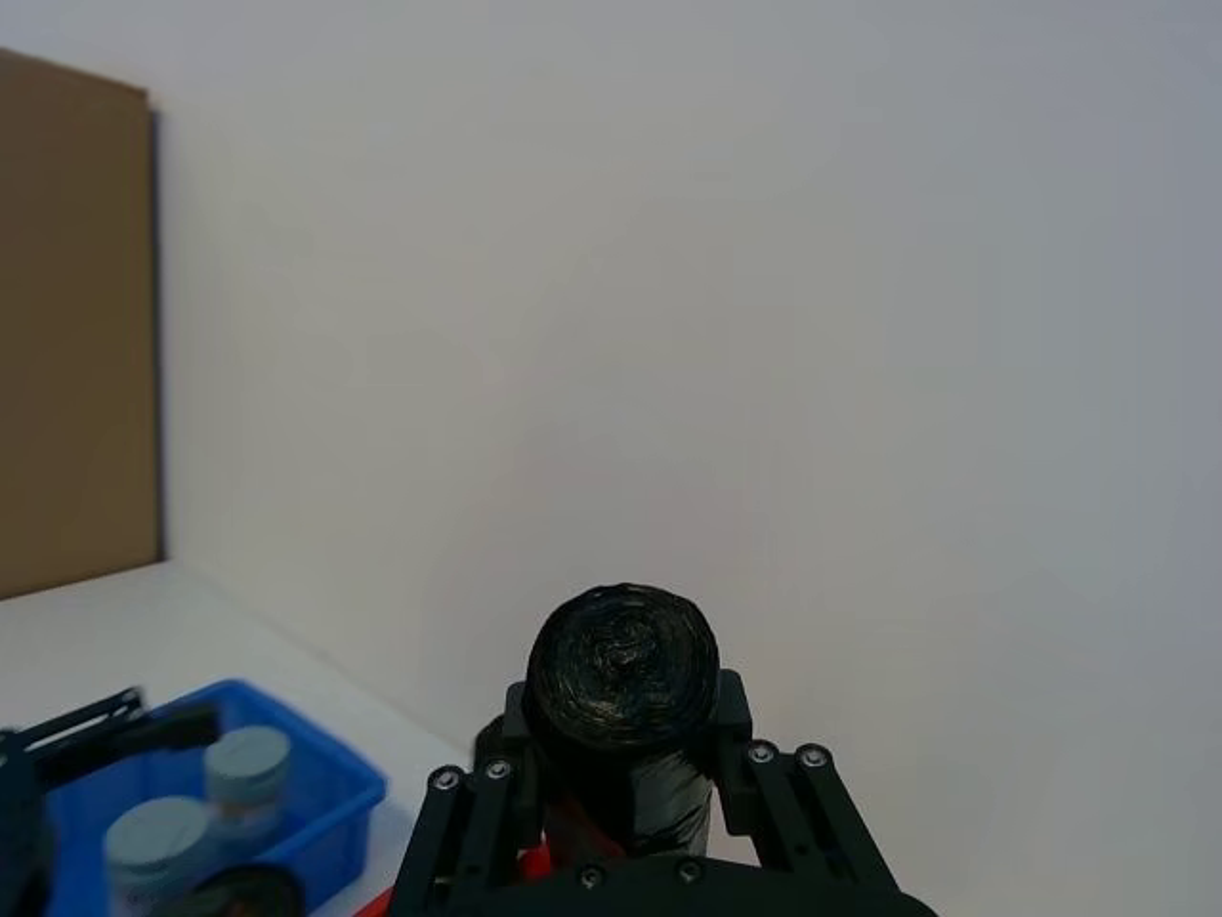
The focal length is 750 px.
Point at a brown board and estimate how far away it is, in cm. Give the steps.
Position in the image: (79, 323)
Endpoints: (80, 73), (80, 579)
Size in pixels = 579 - 73 = 506 px
Actual size ≈ 51.4 cm
Distance from the camera = focal length · actual size / size in pixels = 750 · 51.4 / 506 = 76.2 cm
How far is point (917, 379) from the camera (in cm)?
39.4
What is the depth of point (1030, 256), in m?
0.357
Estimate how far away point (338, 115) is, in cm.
61.8
